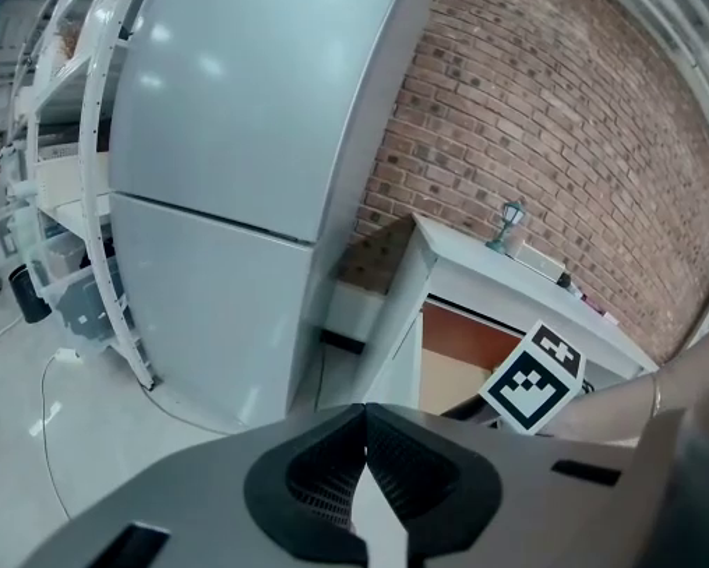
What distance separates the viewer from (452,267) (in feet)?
1.055

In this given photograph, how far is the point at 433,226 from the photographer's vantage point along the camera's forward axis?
0.545 metres

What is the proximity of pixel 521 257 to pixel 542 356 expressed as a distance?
0.716m

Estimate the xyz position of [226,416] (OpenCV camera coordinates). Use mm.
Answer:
(-457, 457, 600)

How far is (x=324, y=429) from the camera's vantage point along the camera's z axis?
6.8 cm

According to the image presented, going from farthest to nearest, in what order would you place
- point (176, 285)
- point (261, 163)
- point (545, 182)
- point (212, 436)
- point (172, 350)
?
point (545, 182) → point (212, 436) → point (172, 350) → point (176, 285) → point (261, 163)

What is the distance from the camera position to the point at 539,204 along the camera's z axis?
0.696 m

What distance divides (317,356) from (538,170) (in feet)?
4.290

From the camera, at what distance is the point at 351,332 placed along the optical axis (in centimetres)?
107.8

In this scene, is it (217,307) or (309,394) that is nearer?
(217,307)

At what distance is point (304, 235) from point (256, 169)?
110 mm

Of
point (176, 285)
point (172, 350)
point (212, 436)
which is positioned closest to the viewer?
point (176, 285)

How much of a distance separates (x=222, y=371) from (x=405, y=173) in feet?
2.897

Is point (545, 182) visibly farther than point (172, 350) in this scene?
Yes

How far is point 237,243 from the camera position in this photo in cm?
29.9

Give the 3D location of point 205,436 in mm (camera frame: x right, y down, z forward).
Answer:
(-520, 509, 536)

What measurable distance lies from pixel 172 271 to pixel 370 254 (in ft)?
2.330

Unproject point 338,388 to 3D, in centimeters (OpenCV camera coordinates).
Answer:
(-7.6, 47.7, 89.5)

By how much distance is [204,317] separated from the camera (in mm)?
386

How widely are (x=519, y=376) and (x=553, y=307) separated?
222 mm

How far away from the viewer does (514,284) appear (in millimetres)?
275

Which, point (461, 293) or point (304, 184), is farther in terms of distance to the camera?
point (461, 293)

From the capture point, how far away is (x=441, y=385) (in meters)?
0.394
